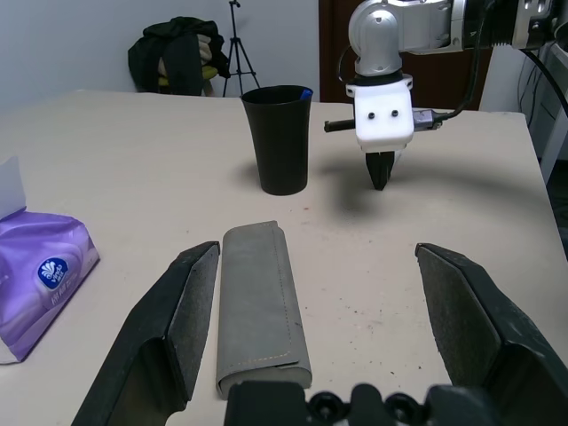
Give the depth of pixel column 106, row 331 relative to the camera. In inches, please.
10.6in.
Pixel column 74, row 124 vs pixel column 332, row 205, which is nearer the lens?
Pixel column 332, row 205.
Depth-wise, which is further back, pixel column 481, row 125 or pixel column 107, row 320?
Pixel column 481, row 125.
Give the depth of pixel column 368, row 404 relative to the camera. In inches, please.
2.2in.
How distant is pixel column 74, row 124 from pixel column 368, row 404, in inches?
34.2in.
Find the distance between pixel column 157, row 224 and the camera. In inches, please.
15.5in.
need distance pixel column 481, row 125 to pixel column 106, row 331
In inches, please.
23.4in.
